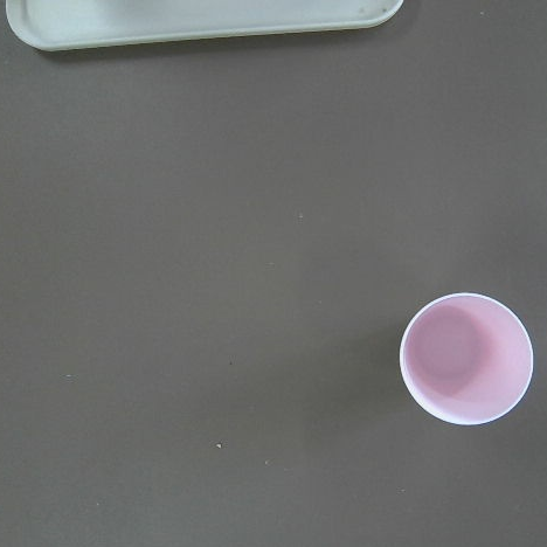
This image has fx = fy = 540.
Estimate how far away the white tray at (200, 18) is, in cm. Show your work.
Physical size ~ 27.6 cm
Edge pixels: (9, 25), (375, 25)
Apparent size = 375 - 9 = 366 px
Distance = focal length * physical size / apparent size = 540 * 27.6 / 366 = 40.7 cm
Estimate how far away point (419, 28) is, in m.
0.41
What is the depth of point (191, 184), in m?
0.41
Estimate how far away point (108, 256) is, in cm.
40.9
